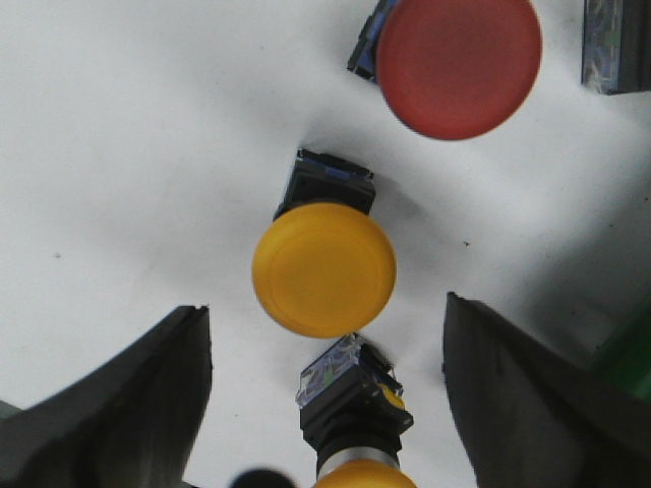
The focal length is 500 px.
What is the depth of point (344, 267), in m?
0.129
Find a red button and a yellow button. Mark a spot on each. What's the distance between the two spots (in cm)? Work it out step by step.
Red button: pixel (460, 60), depth ≈ 11.5 cm
Yellow button: pixel (323, 259), depth ≈ 12.8 cm
Gap across the image ≈ 5.6 cm
Depth gap = 12.8 − 11.5 = 1.3 cm
Straight-line distance = √(gap across the image² + depth gap²) = √(5.6² + 1.3²) = 5.7 cm
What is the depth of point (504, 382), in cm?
9.1
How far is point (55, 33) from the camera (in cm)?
17.9
